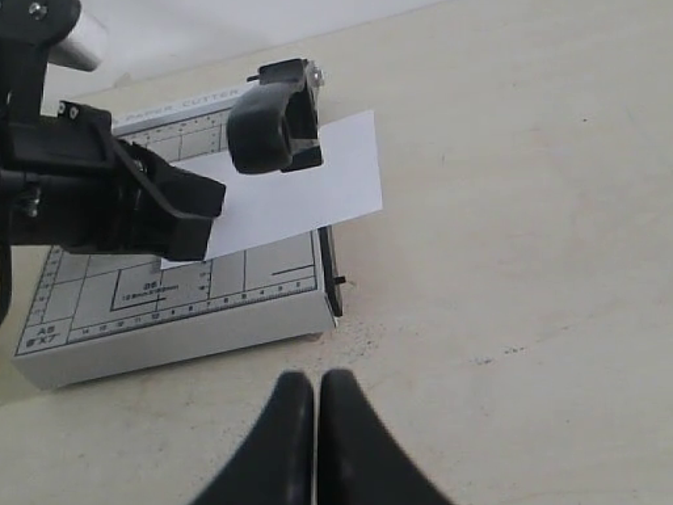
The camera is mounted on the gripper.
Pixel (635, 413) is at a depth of 290 mm.
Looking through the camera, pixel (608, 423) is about 290 mm away.
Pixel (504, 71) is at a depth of 496 mm.
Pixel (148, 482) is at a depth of 321 mm.
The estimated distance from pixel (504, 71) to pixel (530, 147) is 97 mm.
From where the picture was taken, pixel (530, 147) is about 427 mm away.
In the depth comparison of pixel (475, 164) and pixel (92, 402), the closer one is pixel (92, 402).
